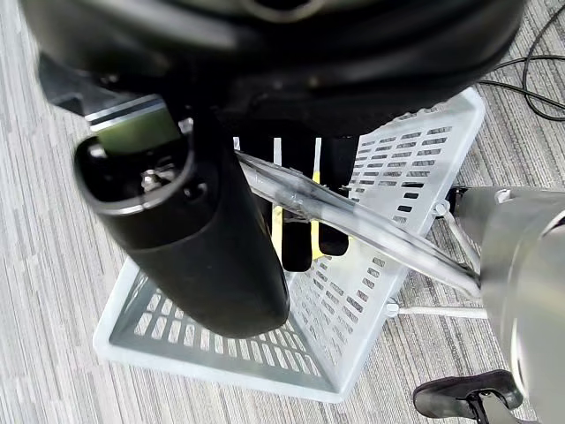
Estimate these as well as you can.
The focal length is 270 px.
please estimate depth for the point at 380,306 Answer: roughly 280 millimetres
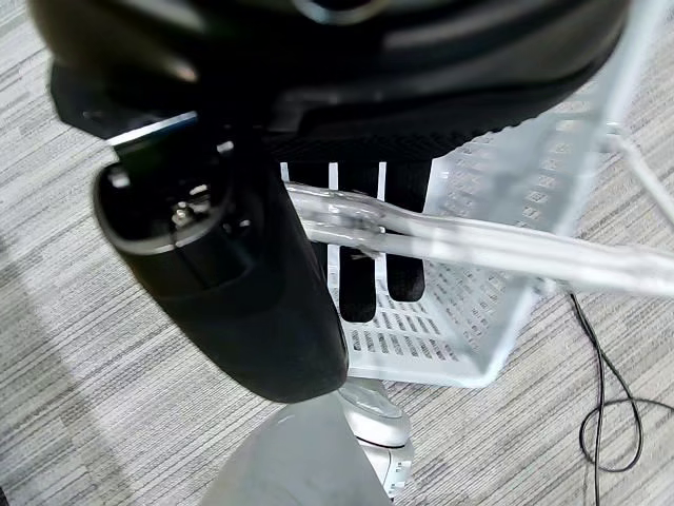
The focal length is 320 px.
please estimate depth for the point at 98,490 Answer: roughly 585 millimetres
